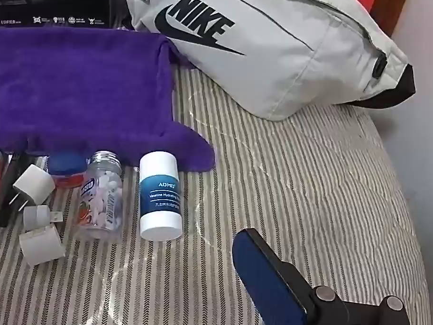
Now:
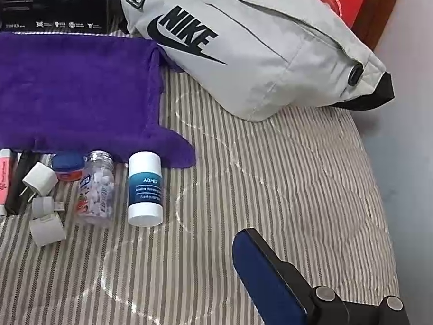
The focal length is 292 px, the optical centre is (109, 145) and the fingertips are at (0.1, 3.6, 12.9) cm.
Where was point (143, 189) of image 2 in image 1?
[159, 195]
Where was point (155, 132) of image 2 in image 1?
[170, 129]
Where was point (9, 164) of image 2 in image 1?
out of view
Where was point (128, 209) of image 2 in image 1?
[140, 220]
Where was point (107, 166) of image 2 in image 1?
[114, 169]
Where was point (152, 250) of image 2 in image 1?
[170, 268]
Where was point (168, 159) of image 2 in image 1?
[185, 160]
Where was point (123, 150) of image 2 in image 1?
[132, 150]
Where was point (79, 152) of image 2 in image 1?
[80, 153]
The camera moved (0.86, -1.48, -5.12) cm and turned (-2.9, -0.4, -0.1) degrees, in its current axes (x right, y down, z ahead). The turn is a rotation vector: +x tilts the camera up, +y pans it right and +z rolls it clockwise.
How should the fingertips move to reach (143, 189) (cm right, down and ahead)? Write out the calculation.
Same point in image 1: (159, 195)
Lens distortion: small
Without the rotation = (159, 195) rotated by (2.9, 0.4, 0.1) degrees = (161, 180)
Shift in x = 161 − 143 = 18 px
Pixels from centre = 161 − 109 = 52 px
Depth = (focal length × move right − pixels from centre × move ahead) ÷ shift = (292 × 0.86 − 52 × (-5.12)) ÷ 18 = (251.12 − (-266.24)) ÷ 18 = 517.36 ÷ 18 = 28.7 cm
Right of the camera = (x − centre x) × depth ÷ focal length = (143 − 109) × 28.7 ÷ 292 = 3.3 cm
Down from the camera = (y − centre y) × depth ÷ focal length = (189 − 145) × 28.7 ÷ 292 = 4.3 cm
Offset = (right, down, depth) − fingertips = (3.3, 4.3, 28.7) − (0.1, 3.6, 12.9) = (3.2, 0.7, 15.8) cm
Would the fingertips close on that exact spot? no
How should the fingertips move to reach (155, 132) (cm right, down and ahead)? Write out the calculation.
Same point in image 1: (170, 129)
Lens distortion: small
Without the rotation = (170, 129) rotated by (2.9, 0.4, 0.1) degrees = (172, 114)
Shift in y = 114 − 132 = -18 px
Pixels from centre = 114 − 145 = -31 px
Depth = (focal length × move down − pixels from centre × move ahead) ÷ shift = (292 × (-1.48) − (-31) × (-5.12)) ÷ (-18) = (-432.16 − 158.72) ÷ (-18) = -590.88 ÷ (-18) = 32.8 cm
Right of the camera = (x − centre x) × depth ÷ focal length = (155 − 109) × 32.8 ÷ 292 = 5.2 cm
Down from the camera = (y − centre y) × depth ÷ focal length = (132 − 145) × 32.8 ÷ 292 = -1.5 cm
Offset = (right, down, depth) − fingertips = (5.2, -1.5, 32.8) − (0.1, 3.6, 12.9) = (5.1, -5.1, 19.9) cm
Would the fingertips close on that exact spot? no
